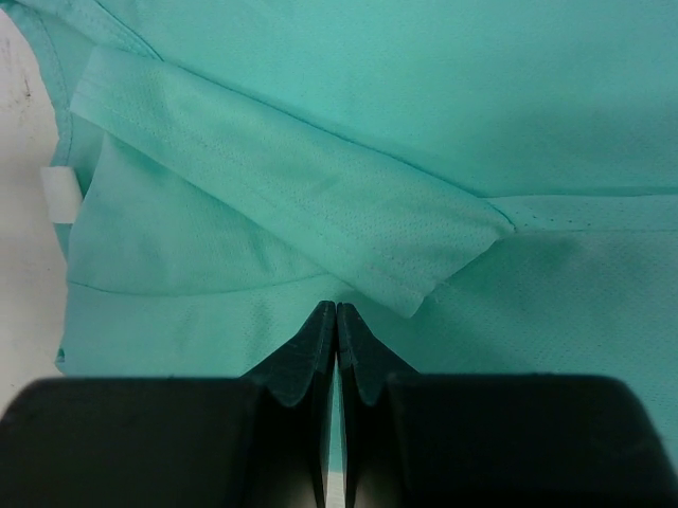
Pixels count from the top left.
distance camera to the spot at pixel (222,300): 6.9 in.
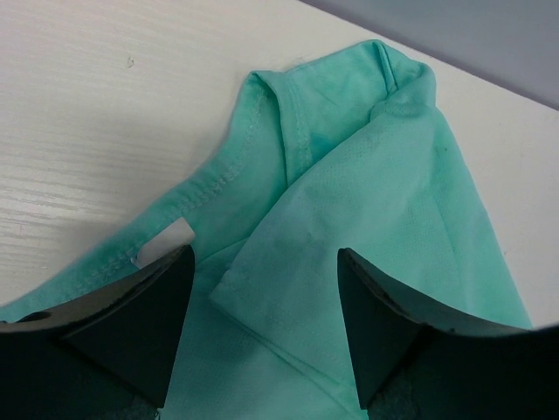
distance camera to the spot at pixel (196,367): 6.0 in.
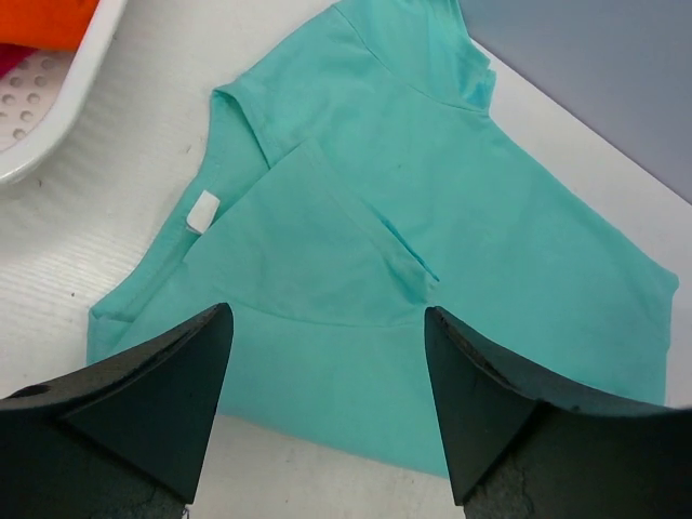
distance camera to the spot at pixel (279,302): 12.1 in.
